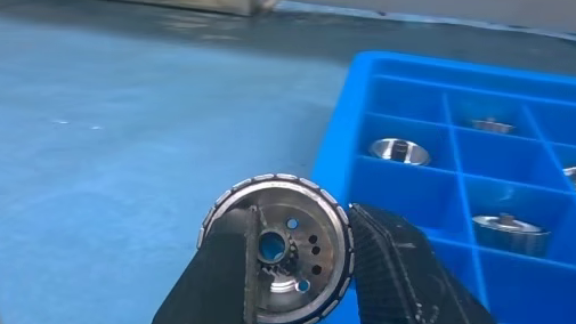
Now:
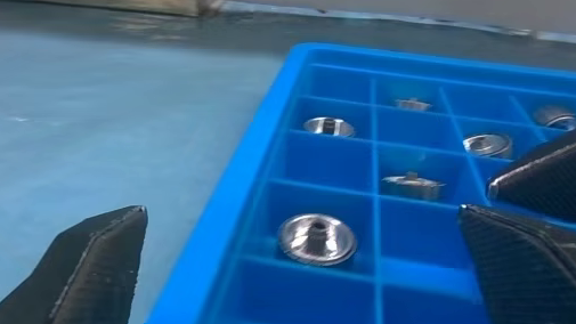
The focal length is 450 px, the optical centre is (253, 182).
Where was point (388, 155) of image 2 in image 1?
[474, 190]
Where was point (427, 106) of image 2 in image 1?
[508, 128]
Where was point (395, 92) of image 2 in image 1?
[469, 111]
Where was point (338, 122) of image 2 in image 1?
[410, 146]
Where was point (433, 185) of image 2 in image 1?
[537, 233]
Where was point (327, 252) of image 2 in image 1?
hidden
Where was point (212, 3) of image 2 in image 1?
[265, 3]
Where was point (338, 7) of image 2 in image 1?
[399, 9]
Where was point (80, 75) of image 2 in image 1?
[127, 77]
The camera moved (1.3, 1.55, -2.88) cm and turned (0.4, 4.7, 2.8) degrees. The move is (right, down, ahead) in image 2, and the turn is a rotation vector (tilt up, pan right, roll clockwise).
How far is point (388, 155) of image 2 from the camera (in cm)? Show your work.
In image 1: (474, 190)
Lens distortion: small
Without the rotation = (474, 190) rotated by (-0.4, -4.7, -2.8) degrees = (430, 183)
Shift in x = 430 − 388 = 42 px
Pixels from centre = 430 − 253 = 177 px
Depth = (focal length × move right − pixels from centre × move ahead) / shift = (450 × 1.3 − 177 × (-2.88)) / 42 = (585 − (-509.76)) / 42 = 1094.76 / 42 = 26.1 cm
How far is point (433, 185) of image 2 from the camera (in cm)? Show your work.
In image 1: (537, 233)
Lens distortion: small
Without the rotation = (537, 233) rotated by (-0.4, -4.7, -2.8) degrees = (490, 221)
Shift in x = 490 − 433 = 57 px
Pixels from centre = 490 − 253 = 237 px
Depth = (focal length × move right − pixels from centre × move ahead) / shift = (450 × 1.3 − 237 × (-2.88)) / 57 = (585 − (-682.56)) / 57 = 1267.56 / 57 = 22.2 cm
